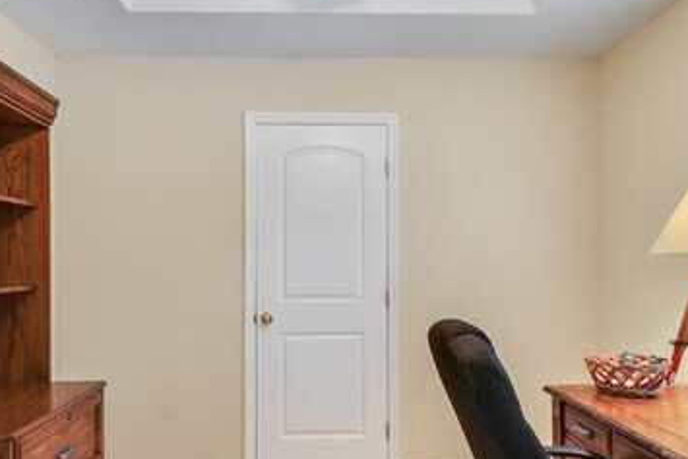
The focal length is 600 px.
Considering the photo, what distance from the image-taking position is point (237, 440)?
10.9ft

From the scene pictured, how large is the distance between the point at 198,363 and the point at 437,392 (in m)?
1.39

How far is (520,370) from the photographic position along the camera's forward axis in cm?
348

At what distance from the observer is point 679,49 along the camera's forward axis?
9.32 feet

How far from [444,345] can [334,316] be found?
2.16m

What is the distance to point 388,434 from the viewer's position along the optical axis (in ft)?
11.1

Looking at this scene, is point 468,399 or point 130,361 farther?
point 130,361

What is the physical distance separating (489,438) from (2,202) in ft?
6.73

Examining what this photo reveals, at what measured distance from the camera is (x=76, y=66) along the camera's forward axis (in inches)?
136

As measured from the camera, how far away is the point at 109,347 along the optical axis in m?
3.33

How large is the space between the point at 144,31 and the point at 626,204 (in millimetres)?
2662

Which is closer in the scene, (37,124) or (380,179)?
(37,124)

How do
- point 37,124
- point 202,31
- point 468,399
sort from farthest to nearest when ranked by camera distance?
point 202,31 → point 37,124 → point 468,399

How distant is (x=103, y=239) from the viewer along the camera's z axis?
3378 millimetres

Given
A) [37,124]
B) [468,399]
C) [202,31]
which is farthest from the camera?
[202,31]

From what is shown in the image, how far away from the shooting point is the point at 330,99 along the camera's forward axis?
352 centimetres

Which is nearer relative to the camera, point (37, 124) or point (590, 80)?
point (37, 124)

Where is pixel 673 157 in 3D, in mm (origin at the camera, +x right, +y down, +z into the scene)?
(1517, -318, 2848)

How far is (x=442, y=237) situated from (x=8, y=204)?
2.22m

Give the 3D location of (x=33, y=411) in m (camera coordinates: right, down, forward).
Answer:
(-1.03, 0.60, 1.91)

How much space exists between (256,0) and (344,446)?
2.38 metres

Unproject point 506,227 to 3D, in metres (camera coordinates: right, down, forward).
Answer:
(0.95, 0.00, 3.54)

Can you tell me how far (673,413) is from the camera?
178 centimetres
